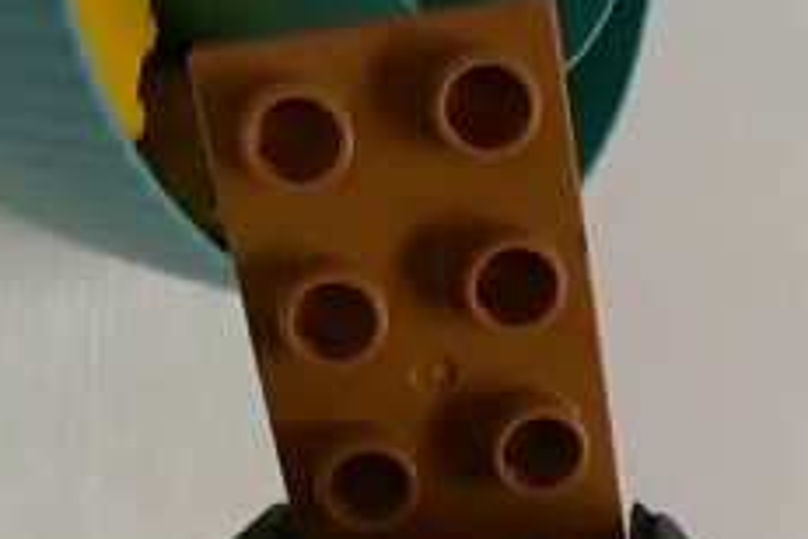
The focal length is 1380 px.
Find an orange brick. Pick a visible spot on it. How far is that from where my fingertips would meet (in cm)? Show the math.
Where the fingertips would meet: at (471, 538), depth ≈ 14.9 cm
Orange brick: at (393, 162), depth ≈ 12.0 cm
Forward = object depth − fingertip depth = 12.0 − 14.9 = -2.9 cm
Right of the fingertips ≈ -0.6 cm
Down from the fingertips ≈ -3.6 cm
Total distance = √(forward² + right² + down²) = √((-2.9)² + (-0.6)² + (-3.6)²) = 4.7 cm
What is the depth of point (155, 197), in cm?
22.2
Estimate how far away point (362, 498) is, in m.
0.128
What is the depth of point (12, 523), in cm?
31.6
